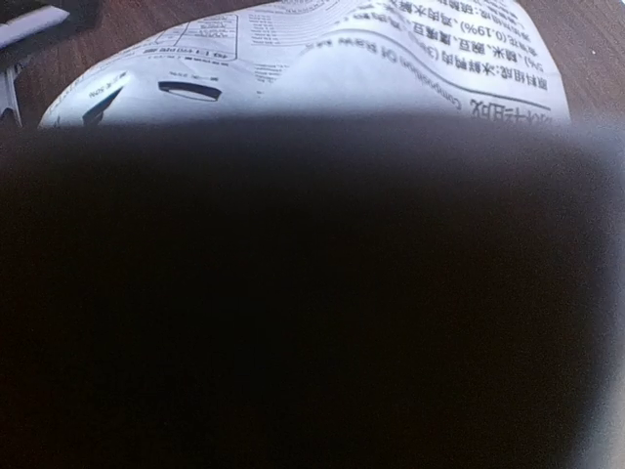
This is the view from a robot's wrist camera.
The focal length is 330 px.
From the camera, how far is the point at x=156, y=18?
Roughly 27.9 cm from the viewpoint.
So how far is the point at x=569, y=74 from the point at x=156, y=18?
~42.7 cm
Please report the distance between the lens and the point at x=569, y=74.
About 22.7 cm.
